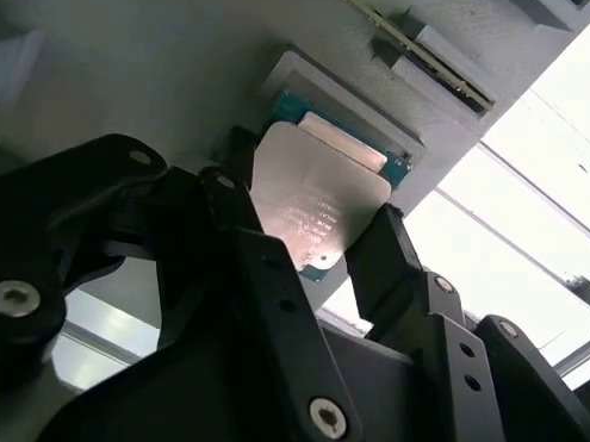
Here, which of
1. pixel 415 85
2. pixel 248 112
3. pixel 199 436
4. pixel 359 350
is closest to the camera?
pixel 199 436

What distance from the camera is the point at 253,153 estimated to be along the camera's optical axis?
13.1 centimetres

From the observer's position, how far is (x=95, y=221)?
0.315 feet

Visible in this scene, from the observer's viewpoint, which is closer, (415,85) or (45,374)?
(45,374)

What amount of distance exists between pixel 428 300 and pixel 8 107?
151mm

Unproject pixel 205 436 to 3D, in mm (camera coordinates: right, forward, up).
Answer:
(-12, 62, -28)

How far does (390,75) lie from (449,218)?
6.6 cm

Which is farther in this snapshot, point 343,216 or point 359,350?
point 343,216

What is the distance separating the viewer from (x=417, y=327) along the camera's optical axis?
0.105 meters

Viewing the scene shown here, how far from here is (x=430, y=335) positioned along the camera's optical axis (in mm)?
97

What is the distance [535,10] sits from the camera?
13.5cm

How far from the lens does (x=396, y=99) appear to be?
0.160m

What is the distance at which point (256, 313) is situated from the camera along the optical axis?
0.240 ft

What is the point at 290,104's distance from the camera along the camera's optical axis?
0.131 m

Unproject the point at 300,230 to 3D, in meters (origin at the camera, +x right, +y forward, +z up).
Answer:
(0.002, 0.148, -0.003)

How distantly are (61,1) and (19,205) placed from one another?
99mm

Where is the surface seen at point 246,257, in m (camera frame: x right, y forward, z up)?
(-0.009, 0.083, -0.006)

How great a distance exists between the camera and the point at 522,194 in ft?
0.615

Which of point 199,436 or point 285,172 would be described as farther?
point 285,172

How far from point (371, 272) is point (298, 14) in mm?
83

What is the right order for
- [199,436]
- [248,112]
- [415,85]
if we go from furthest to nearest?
1. [248,112]
2. [415,85]
3. [199,436]

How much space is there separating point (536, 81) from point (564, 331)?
0.123 meters

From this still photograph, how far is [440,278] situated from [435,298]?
1.2cm
